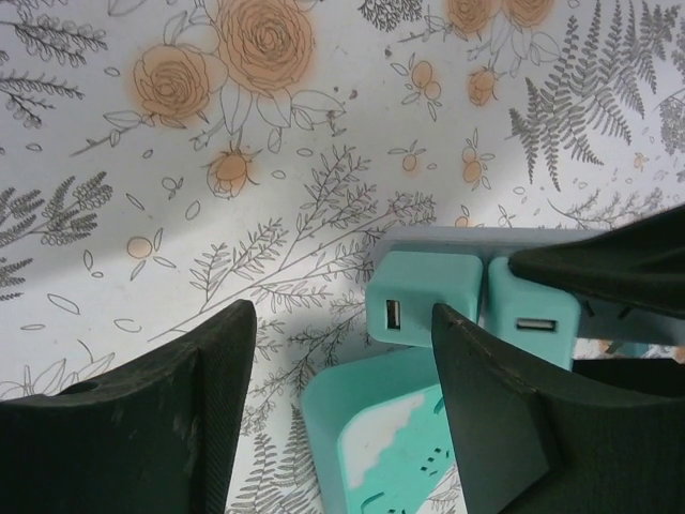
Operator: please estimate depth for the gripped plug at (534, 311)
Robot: ~13.4 centimetres
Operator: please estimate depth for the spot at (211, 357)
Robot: ~10.2 centimetres
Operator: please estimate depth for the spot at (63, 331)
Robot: ~16.5 centimetres
